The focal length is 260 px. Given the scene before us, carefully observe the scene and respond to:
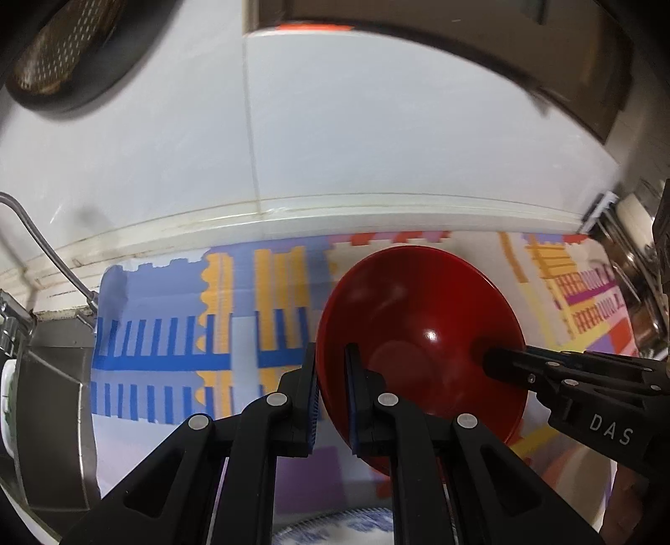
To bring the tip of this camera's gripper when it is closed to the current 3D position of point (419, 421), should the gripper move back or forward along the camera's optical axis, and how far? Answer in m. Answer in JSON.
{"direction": "back", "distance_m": 0.068}

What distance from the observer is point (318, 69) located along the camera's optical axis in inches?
6.27

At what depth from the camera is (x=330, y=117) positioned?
202 mm

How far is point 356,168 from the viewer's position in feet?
0.838

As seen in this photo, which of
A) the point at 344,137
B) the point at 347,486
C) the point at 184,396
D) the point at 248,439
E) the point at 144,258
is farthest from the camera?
the point at 144,258

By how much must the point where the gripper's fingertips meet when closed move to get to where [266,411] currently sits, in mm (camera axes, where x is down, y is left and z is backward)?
(3, 19, 63)

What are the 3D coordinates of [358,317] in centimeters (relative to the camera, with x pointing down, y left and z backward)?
(1.8, -1.4, -14.1)

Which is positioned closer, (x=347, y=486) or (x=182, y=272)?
(x=347, y=486)

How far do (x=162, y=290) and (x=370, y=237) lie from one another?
261 mm

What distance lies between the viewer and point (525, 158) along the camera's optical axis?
25.5cm

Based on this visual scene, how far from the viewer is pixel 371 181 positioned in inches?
10.75

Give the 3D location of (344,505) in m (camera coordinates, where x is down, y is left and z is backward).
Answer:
(0.186, -0.010, -0.158)

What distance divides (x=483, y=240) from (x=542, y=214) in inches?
7.24

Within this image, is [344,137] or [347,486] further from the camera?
[344,137]

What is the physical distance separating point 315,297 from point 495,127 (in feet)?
0.974

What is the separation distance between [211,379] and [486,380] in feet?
0.737

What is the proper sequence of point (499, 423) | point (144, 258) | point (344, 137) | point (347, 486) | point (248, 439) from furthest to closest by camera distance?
point (144, 258) > point (344, 137) > point (347, 486) > point (499, 423) > point (248, 439)

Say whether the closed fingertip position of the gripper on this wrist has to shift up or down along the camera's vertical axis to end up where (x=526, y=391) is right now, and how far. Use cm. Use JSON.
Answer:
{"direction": "down", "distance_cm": 1.8}

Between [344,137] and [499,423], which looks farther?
[344,137]

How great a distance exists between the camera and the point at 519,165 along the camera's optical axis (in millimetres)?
268

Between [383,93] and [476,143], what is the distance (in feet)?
0.443

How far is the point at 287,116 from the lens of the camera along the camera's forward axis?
0.193 metres

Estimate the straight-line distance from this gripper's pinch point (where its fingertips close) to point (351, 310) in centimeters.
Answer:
2.4

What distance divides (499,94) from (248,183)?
11.82 inches

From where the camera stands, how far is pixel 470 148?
0.244m

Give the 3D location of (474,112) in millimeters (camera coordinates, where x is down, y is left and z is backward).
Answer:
(-189, -156, -203)

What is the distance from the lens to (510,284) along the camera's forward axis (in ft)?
0.997
